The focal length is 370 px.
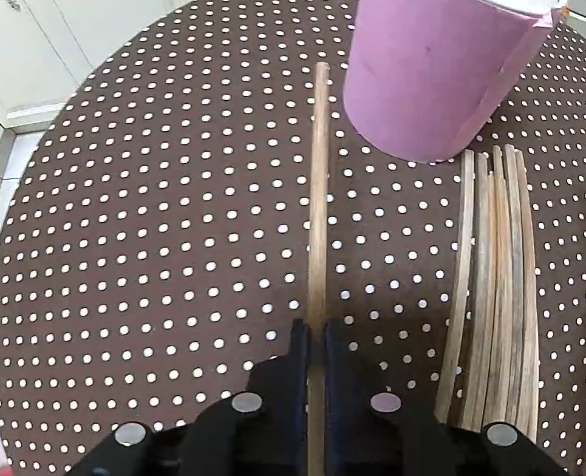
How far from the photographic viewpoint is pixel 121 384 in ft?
0.504

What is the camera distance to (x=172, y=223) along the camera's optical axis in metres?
0.176

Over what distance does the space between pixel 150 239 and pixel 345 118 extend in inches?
4.67

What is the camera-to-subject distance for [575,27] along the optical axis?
0.511 metres

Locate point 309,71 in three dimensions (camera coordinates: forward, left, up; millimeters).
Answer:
(203, -9, 97)

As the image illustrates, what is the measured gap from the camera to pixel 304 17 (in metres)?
0.218

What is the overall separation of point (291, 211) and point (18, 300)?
159 mm

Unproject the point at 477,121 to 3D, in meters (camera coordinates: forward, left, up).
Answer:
(0.150, -0.083, 0.054)

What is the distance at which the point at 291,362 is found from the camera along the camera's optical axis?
0.303 ft

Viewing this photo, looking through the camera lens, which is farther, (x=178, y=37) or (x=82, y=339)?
(x=178, y=37)

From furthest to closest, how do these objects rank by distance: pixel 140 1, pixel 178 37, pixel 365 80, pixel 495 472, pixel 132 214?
pixel 140 1
pixel 178 37
pixel 132 214
pixel 365 80
pixel 495 472

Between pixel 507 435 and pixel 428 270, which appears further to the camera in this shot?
pixel 428 270

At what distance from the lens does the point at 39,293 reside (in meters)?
0.166

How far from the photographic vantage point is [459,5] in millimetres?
92

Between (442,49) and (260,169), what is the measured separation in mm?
104

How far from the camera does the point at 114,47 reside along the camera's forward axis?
0.680m

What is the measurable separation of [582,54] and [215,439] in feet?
1.180

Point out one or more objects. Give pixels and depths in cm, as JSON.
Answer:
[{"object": "single wooden chopstick", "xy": [319, 202], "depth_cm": 14.4}, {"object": "pink cup", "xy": [440, 44], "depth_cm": 11.0}]
